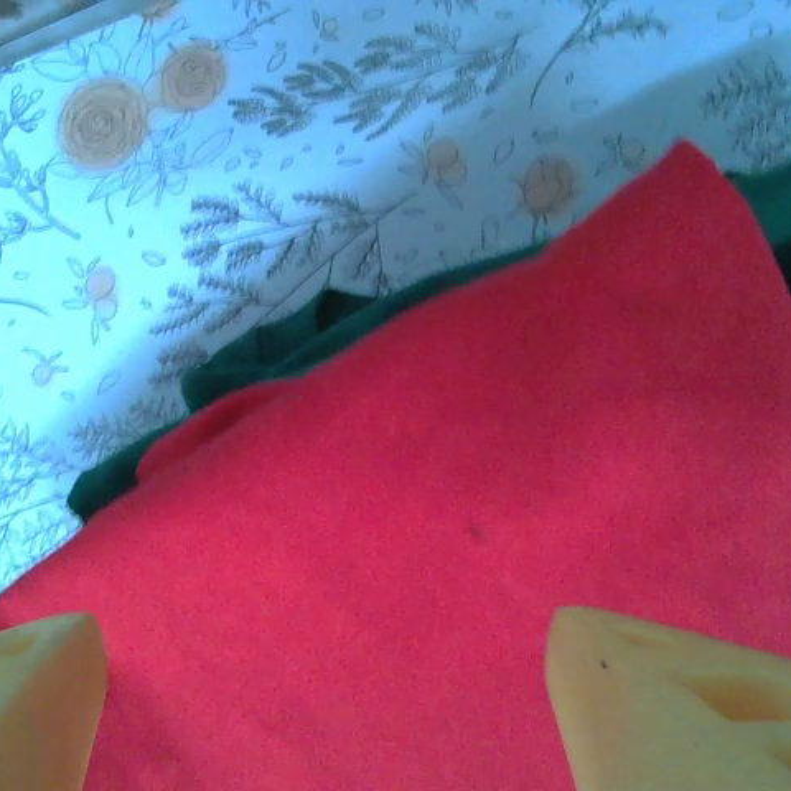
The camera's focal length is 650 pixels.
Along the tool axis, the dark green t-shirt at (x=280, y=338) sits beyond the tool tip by 5.5 inches.
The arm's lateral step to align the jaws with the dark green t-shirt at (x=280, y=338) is 0.5 inches left.
